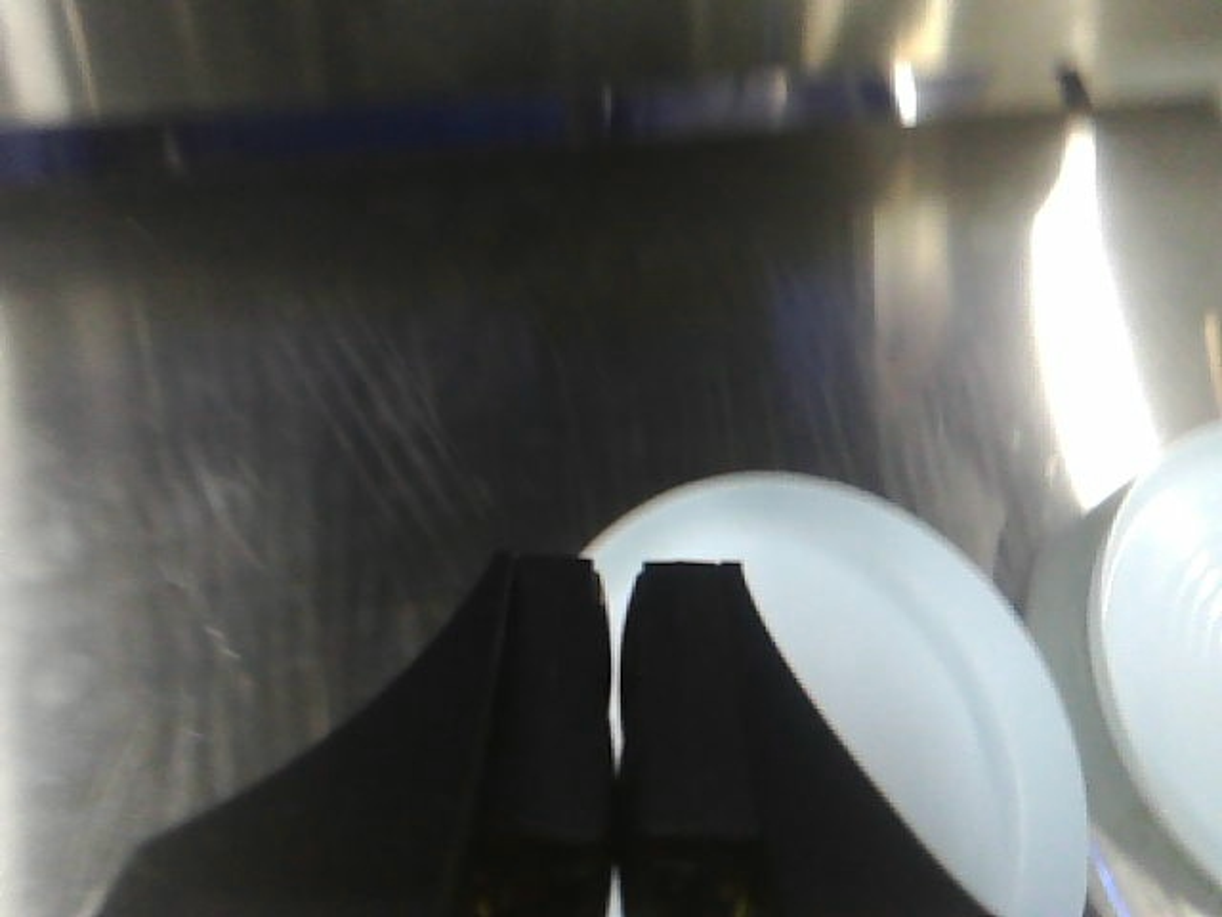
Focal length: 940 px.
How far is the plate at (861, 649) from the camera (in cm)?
29.4
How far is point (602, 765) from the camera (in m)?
0.083
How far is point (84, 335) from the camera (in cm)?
30.7
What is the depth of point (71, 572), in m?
0.278
